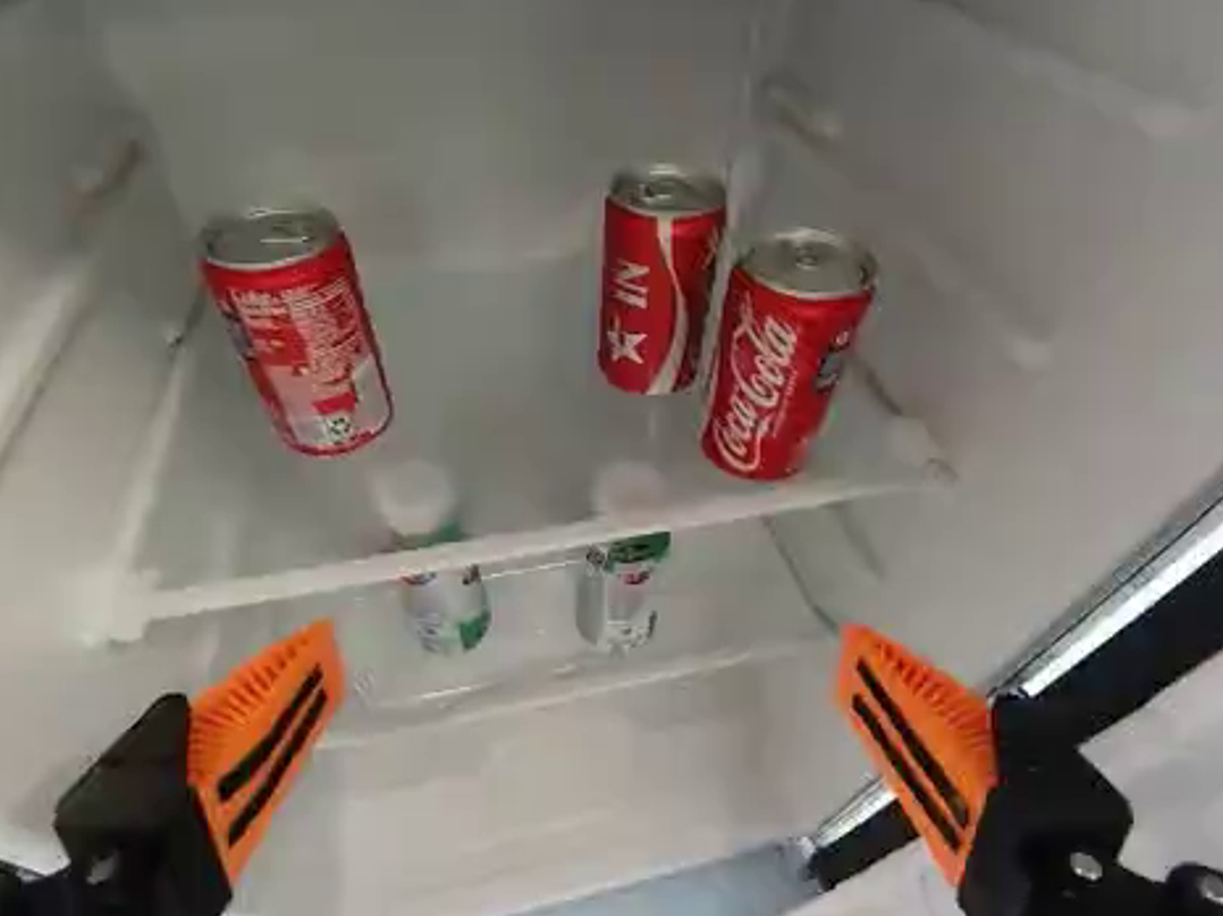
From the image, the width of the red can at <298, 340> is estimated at 5.4 cm.
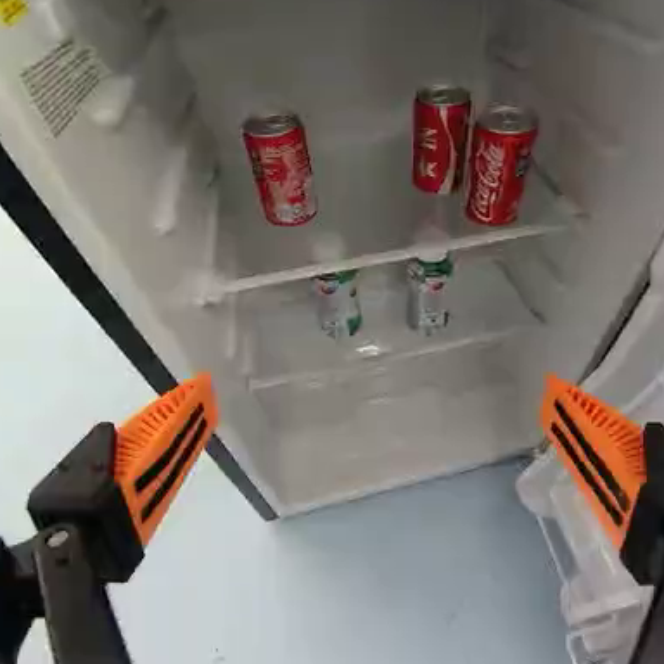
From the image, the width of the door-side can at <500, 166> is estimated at 5.3 cm.
